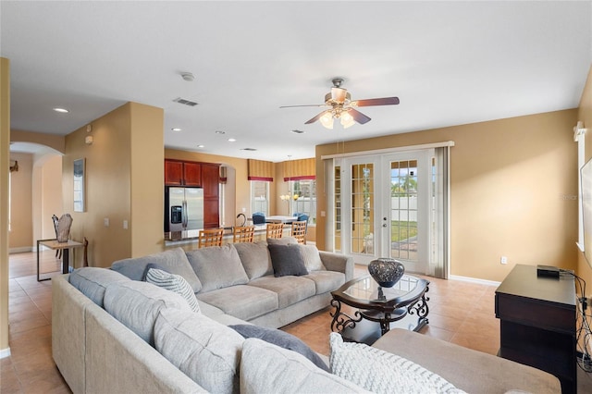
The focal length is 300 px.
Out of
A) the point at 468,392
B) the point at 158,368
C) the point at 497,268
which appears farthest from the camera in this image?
the point at 497,268

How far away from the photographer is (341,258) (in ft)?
13.1

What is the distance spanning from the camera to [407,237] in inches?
227

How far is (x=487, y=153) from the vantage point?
16.0 feet

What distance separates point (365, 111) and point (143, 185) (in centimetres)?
321

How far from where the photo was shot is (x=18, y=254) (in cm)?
748

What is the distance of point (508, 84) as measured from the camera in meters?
3.35

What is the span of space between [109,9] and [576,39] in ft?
11.4

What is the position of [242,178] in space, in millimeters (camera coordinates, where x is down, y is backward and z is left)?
(-559, -9406, 1649)

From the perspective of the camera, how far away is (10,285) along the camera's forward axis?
16.0 feet

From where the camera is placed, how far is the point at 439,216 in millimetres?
5336

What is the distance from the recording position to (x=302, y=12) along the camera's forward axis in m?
2.03

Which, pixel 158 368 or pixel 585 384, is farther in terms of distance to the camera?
pixel 585 384

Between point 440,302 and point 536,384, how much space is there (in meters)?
2.78

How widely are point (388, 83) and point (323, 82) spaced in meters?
0.72

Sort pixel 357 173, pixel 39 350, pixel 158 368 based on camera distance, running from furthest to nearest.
1. pixel 357 173
2. pixel 39 350
3. pixel 158 368

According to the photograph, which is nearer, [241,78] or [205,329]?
[205,329]

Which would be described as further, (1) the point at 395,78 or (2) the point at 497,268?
(2) the point at 497,268

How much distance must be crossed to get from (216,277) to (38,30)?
2.47 m

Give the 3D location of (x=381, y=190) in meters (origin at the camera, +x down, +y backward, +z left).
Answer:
(-0.12, -6.08, -1.71)

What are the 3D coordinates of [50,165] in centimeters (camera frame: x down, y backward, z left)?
(-85, -807, 653)

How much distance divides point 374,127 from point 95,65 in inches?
160

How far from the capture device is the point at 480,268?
4969 millimetres
